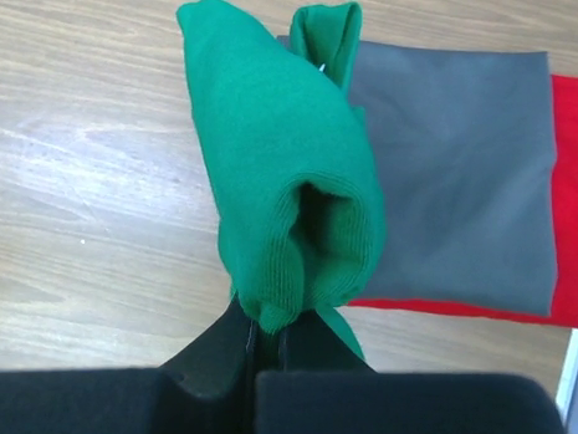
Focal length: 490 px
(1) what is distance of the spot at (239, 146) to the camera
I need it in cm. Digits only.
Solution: 12.2
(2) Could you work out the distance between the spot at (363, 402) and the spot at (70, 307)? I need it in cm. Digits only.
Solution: 44.2
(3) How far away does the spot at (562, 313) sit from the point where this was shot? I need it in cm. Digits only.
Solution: 36.7
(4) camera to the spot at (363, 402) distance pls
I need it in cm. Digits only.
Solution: 3.3
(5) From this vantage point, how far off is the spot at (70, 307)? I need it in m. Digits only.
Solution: 0.424
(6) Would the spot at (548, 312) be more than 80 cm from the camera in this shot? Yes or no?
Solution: no
